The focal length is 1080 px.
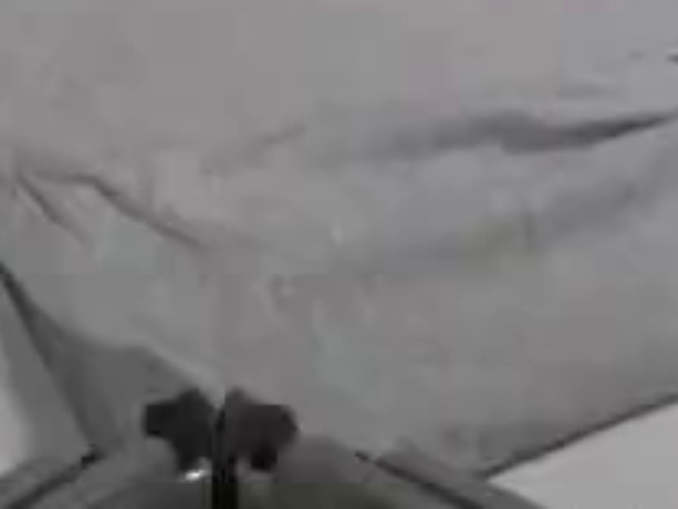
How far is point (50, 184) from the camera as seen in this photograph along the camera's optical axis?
31.2cm

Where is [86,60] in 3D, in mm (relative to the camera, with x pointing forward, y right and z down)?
(389, -94, -72)

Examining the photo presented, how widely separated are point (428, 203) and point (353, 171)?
28 millimetres

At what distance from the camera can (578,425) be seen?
26.1 cm

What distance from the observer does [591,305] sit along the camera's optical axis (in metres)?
0.30

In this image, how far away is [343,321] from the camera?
0.28 metres

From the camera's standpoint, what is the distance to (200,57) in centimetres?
40.1

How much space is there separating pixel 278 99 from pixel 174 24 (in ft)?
0.24

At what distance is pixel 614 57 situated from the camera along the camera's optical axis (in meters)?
0.44

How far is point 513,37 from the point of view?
449 mm

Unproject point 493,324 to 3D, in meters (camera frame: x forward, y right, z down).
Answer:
(0.286, 0.037, 0.017)

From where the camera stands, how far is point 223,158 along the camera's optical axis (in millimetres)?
339

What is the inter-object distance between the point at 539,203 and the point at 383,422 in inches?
4.23

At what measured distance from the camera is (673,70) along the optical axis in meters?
0.43

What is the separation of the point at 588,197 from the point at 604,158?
0.078ft

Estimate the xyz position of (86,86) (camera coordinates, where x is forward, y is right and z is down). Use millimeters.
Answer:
(371, -90, -60)

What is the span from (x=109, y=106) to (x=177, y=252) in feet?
0.30

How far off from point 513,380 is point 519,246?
0.06 metres
